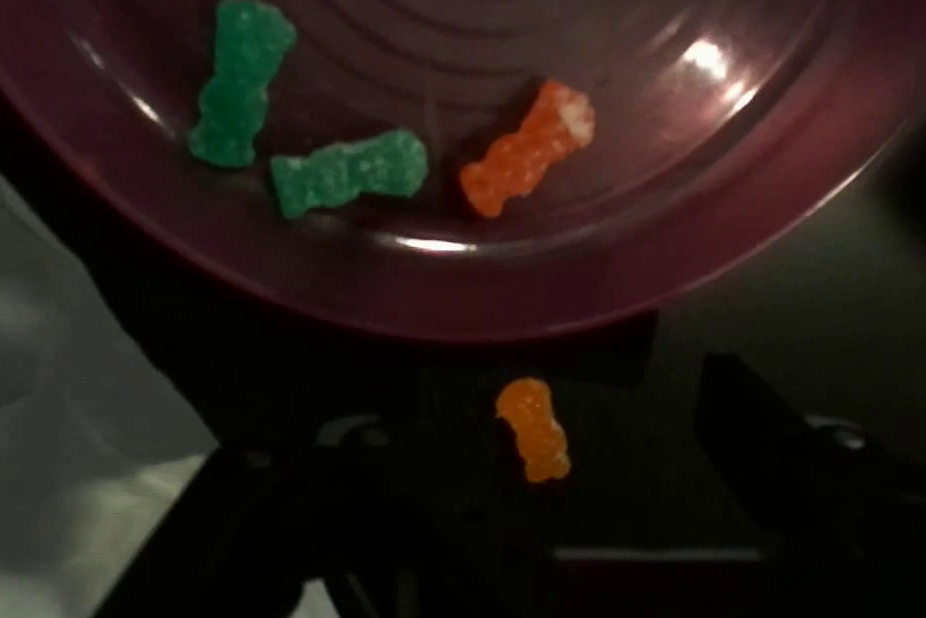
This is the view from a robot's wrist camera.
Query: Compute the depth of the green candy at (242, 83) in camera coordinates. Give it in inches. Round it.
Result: 5 inches.
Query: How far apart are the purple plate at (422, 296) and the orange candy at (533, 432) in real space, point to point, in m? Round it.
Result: 0.05 metres.
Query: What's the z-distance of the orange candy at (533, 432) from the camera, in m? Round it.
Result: 0.18 metres.
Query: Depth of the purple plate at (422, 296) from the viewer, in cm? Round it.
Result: 15 centimetres.
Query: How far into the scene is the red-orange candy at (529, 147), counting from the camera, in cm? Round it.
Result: 14 centimetres.
